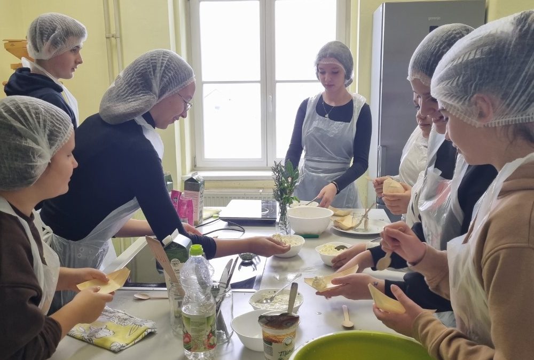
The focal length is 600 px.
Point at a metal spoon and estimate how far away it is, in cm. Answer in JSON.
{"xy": [277, 292], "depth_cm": 173.4}
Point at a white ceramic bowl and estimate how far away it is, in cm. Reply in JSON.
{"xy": [277, 303], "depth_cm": 170.6}
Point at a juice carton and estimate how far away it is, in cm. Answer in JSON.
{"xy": [195, 196], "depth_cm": 242.4}
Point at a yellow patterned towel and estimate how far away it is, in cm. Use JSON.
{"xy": [114, 330], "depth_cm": 160.7}
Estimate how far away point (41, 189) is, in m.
1.53
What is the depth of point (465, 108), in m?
1.35
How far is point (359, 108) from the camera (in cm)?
296.8
